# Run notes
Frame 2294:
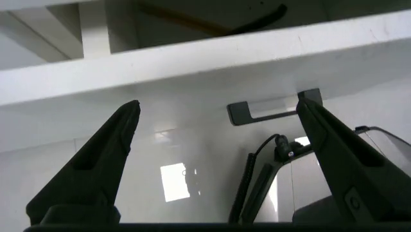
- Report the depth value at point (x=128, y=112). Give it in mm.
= 114
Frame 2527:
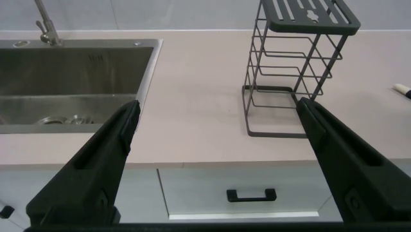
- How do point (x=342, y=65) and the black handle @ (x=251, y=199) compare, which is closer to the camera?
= black handle @ (x=251, y=199)
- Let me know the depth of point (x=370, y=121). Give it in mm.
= 413
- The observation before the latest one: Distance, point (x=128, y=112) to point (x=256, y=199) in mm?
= 376
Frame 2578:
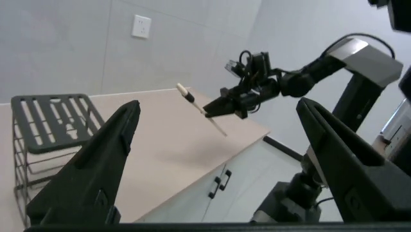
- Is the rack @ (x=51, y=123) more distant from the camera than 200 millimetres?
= Yes
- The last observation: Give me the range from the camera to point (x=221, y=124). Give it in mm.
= 1048
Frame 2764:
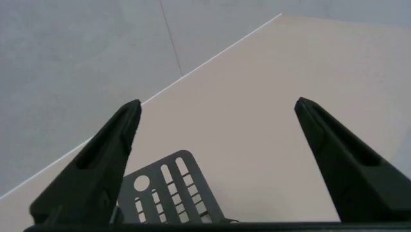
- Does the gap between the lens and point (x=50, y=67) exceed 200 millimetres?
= Yes
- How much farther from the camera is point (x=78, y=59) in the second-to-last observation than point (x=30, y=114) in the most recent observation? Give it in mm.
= 306
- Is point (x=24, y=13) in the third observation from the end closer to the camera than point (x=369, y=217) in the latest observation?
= No
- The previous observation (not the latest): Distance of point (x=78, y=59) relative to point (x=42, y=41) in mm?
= 126
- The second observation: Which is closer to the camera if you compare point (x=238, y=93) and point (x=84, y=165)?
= point (x=84, y=165)
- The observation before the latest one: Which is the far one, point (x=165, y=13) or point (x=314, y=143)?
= point (x=165, y=13)
